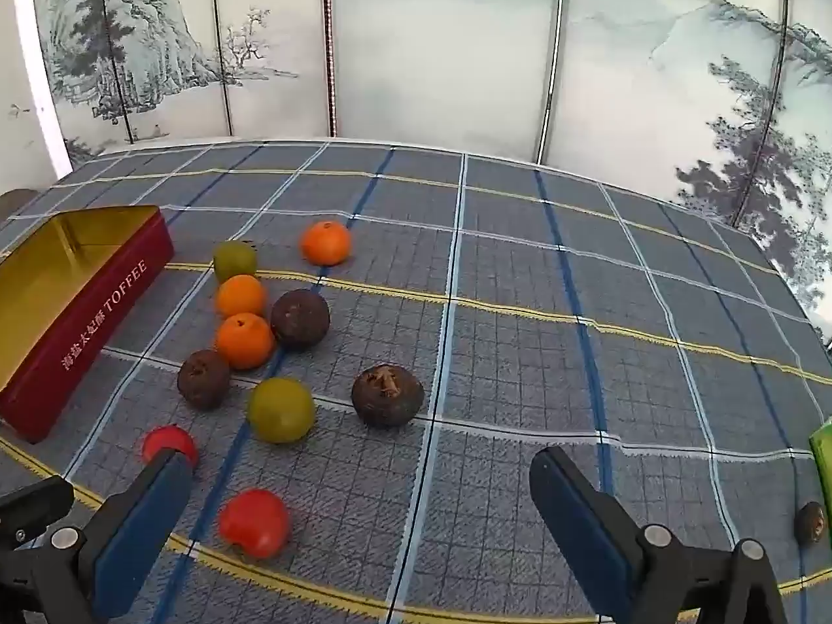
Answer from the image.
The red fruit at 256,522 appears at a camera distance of 6.3 in.
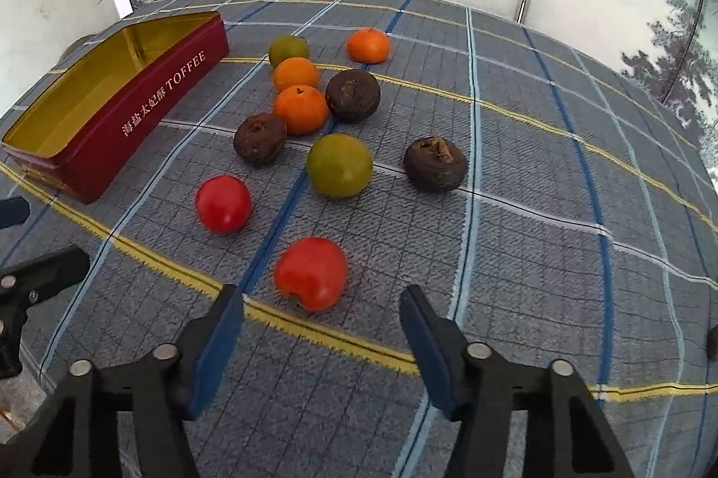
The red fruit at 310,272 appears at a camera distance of 5.0 in.
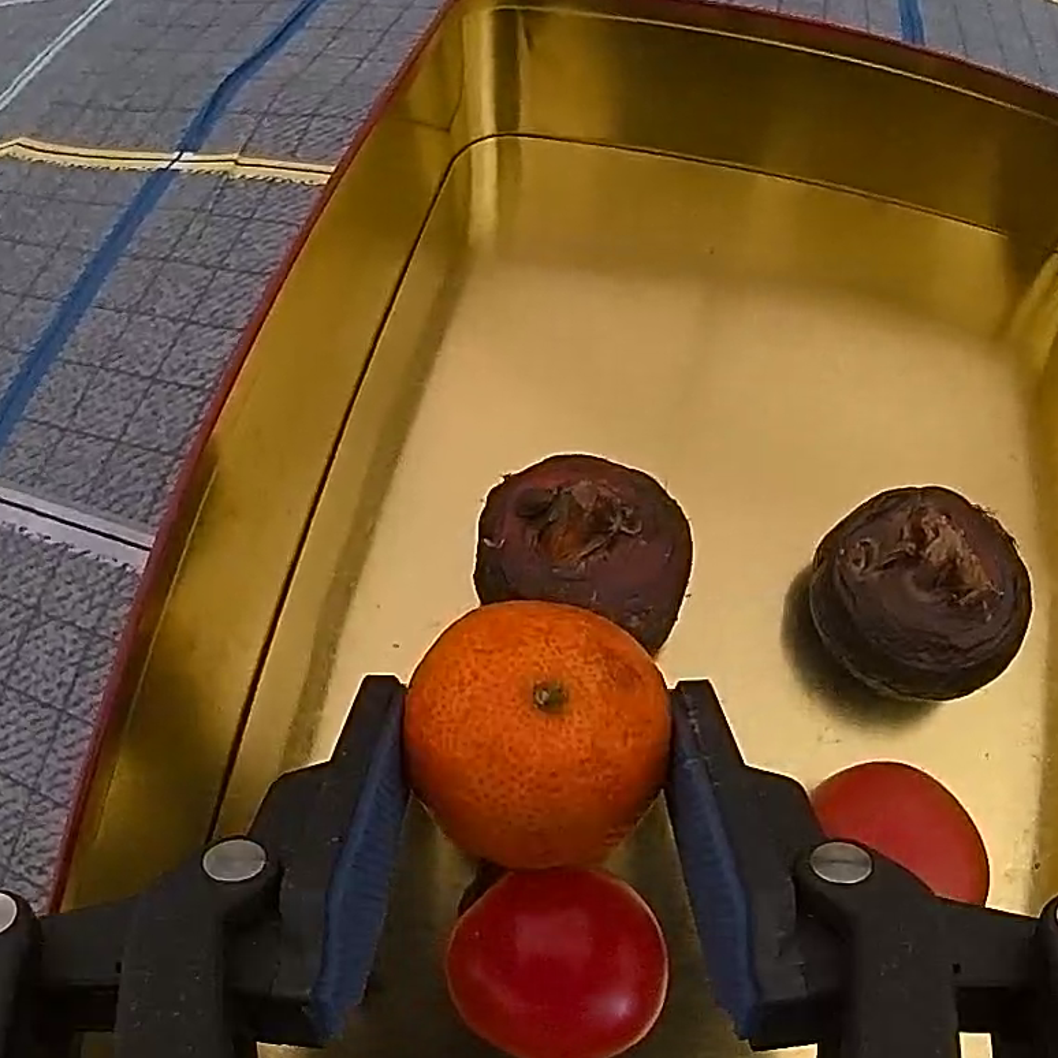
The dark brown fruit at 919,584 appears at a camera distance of 4.9 in.
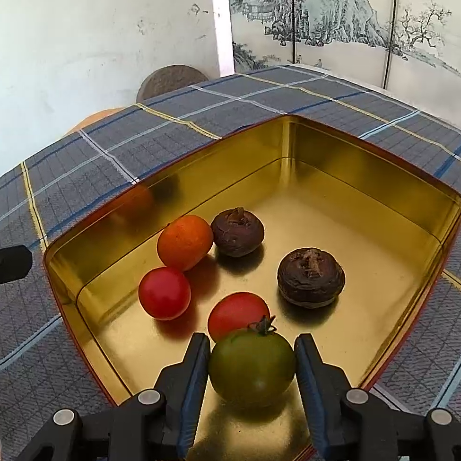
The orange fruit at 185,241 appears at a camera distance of 6.5 in.
